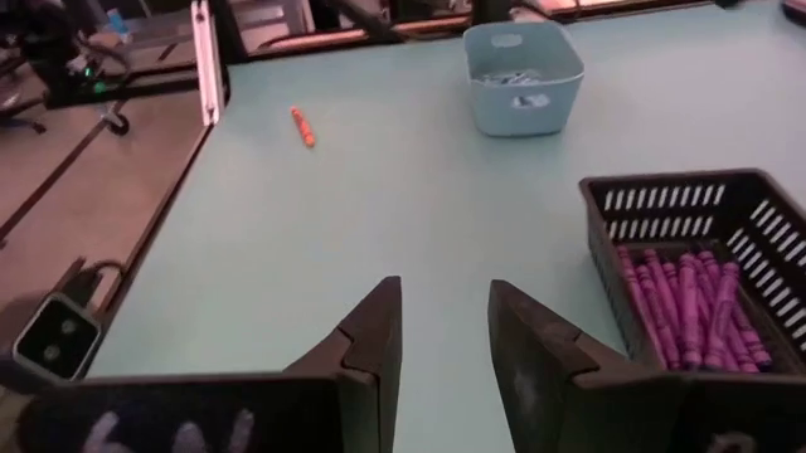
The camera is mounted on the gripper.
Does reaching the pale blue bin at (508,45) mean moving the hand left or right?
Right
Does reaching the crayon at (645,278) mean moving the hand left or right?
Right
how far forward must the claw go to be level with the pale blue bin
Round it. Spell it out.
Forty-three centimetres
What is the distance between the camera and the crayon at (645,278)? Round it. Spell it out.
Twenty-six centimetres
